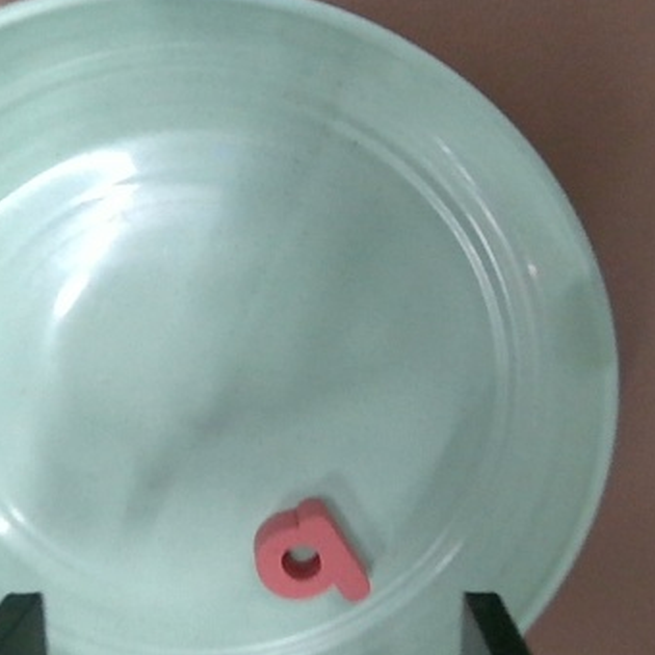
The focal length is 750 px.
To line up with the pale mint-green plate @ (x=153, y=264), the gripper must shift left.
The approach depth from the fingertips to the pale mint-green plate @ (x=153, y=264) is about 0.02 m.
